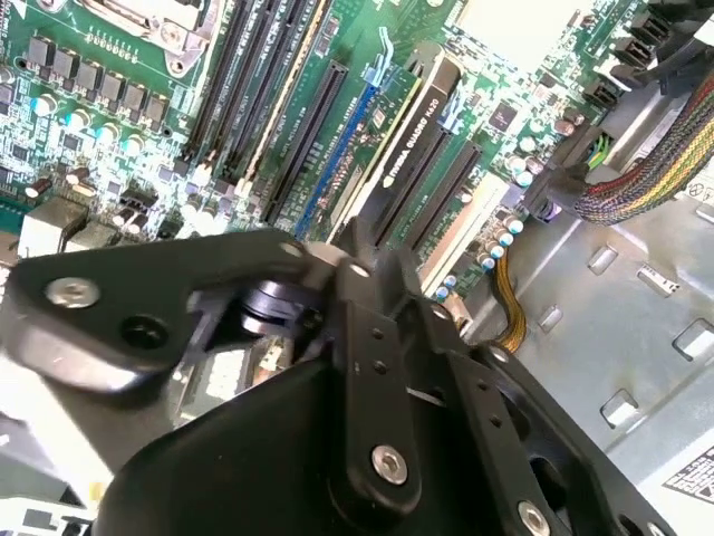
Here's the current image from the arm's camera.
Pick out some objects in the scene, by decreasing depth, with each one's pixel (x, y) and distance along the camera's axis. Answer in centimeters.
1. braided cable bundle: [511, 338]; 22.2 cm
2. braided cable bundle: [688, 145]; 16.2 cm
3. green motherboard: [430, 122]; 16.2 cm

